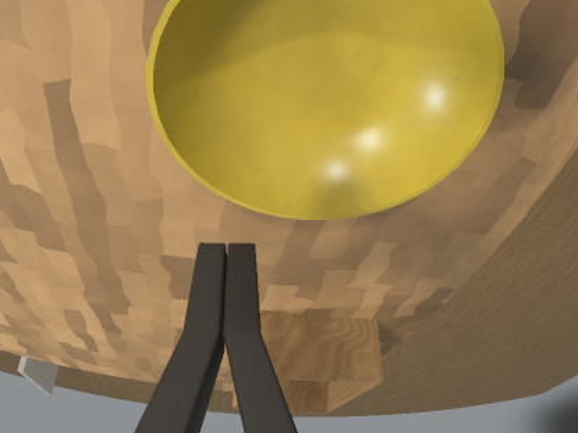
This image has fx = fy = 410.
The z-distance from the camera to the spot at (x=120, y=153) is 0.244 meters.
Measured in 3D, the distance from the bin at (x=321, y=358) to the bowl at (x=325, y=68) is 0.298 meters.
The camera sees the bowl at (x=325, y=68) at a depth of 0.197 meters.
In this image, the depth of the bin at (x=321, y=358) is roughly 0.400 meters.
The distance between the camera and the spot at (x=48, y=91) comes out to 0.202 meters.
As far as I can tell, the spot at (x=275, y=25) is 0.178 meters from the camera.
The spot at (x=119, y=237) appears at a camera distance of 0.316 meters.
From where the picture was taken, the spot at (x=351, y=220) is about 0.302 meters away.
